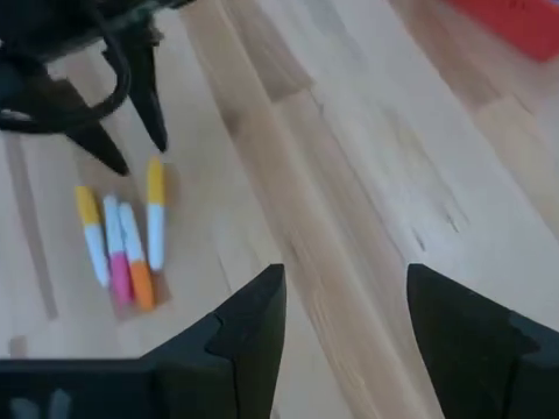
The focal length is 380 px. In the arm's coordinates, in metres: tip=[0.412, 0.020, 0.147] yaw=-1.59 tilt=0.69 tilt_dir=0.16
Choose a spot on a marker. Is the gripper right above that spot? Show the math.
Marker: pixel (84, 197)
Where the gripper would land: (358, 309)
Gap right in the picture ≈ -0.217 m
Gap up in the picture ≈ 0.089 m
Picture right, in the arm's axes = (cos(yaw), sin(yaw)) = (cos(-1.59), sin(-1.59)) = (-0.019, -1.000)
Picture up, in the arm's axes = (-sin(yaw), cos(yaw)) = (1.000, -0.019)
Move = gap right × picture right + gap up × picture up = -0.217 × (-0.019, -1.000) + 0.089 × (1.000, -0.019) = (0.093, 0.215) m
Target = tip + move = (0.412, 0.020) + (0.093, 0.215) = (0.505, 0.235) m
Distance to move = √(0.093² + 0.215²) = 0.234 m
Lined up (within 0.02 m)? 0.234 ≥ 0.02, so no
